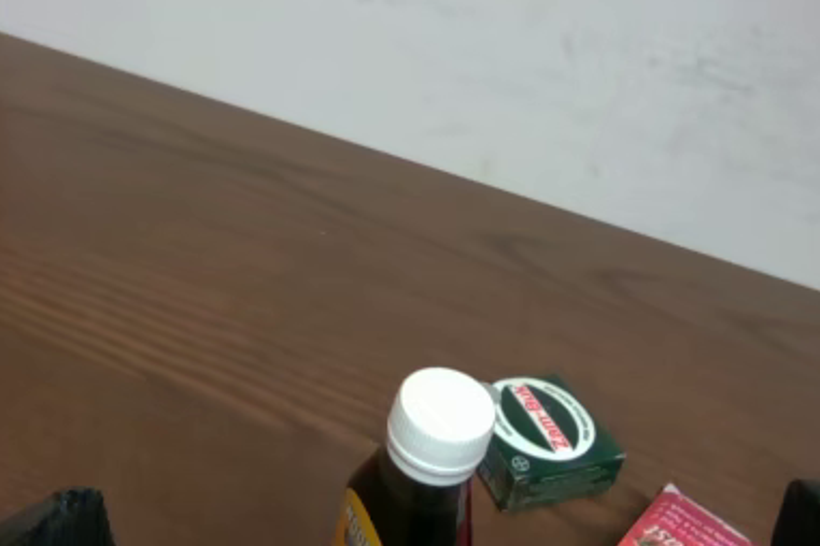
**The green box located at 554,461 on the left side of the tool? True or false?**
False.

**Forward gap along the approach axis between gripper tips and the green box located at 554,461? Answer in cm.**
~17.5 centimetres.

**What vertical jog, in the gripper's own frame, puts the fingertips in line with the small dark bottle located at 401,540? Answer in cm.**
9.1 centimetres down.

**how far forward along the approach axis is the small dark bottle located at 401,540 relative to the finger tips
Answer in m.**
~0.081 metres.

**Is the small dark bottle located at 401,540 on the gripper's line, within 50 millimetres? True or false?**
False.

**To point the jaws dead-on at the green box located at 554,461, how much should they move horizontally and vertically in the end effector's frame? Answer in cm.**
5.8 centimetres right, then 14.2 centimetres down.

